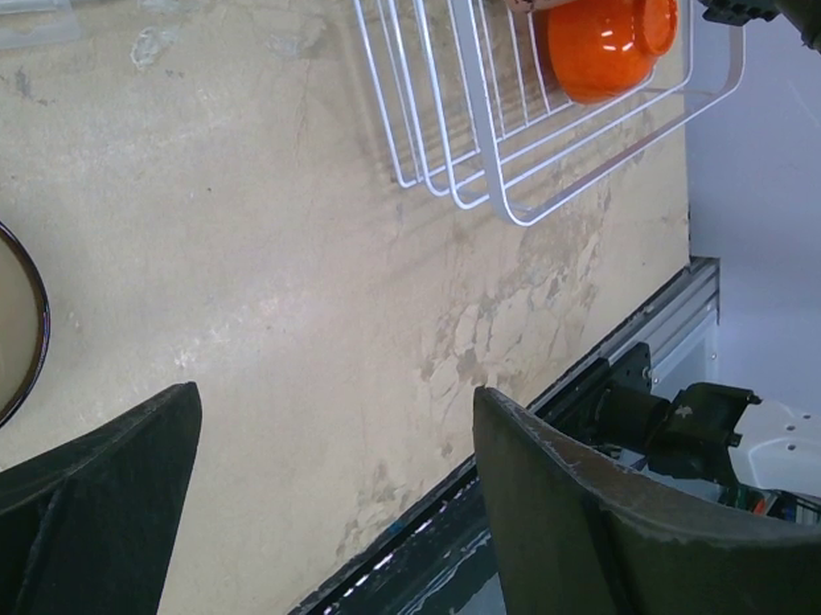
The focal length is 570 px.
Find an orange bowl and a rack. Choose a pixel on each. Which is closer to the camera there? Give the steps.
Orange bowl: pixel (610, 32), depth ~ 41.1 cm
Rack: pixel (517, 165), depth ~ 47.4 cm
Comparison: 41.1 < 47.4
Closer to the camera: orange bowl
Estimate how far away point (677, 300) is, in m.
0.699
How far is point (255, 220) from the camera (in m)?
0.338
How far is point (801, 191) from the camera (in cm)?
64.1
